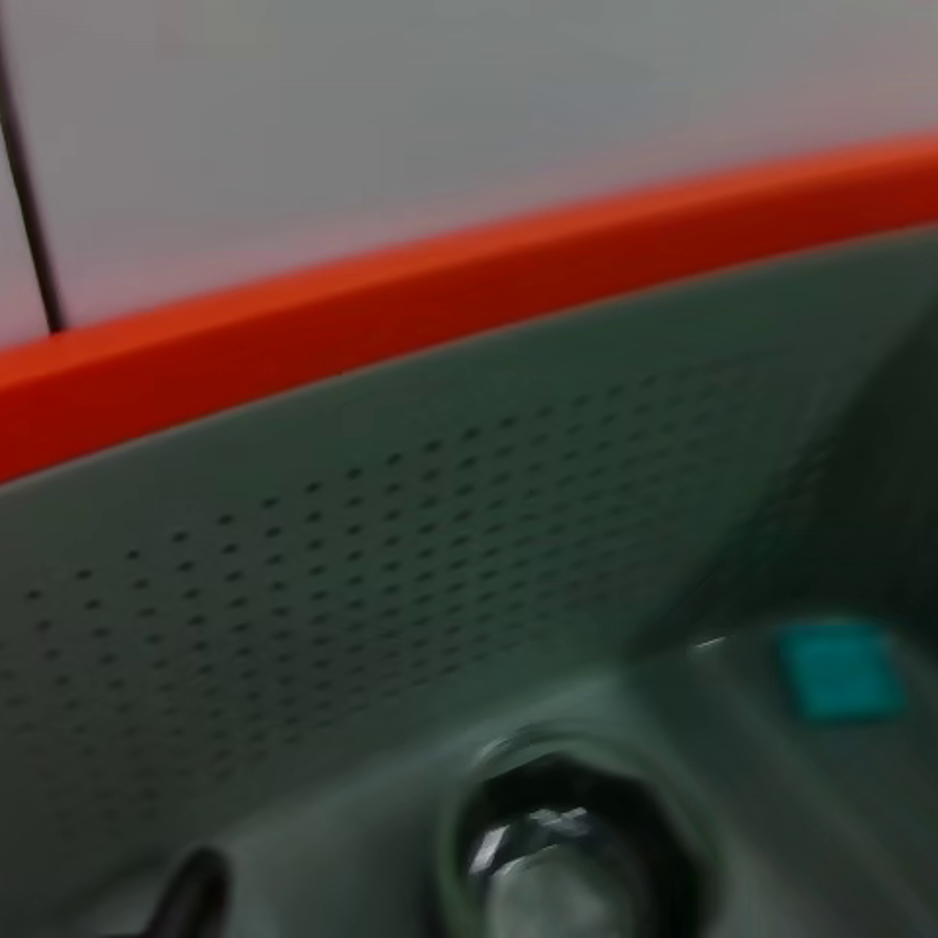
The breadth of the teal block is about 4 centimetres.
For the teal block versus the teacup, the deeper object is the teal block.
Between the teal block at (841, 671) and the teacup at (569, 860), the distance is 12 centimetres.
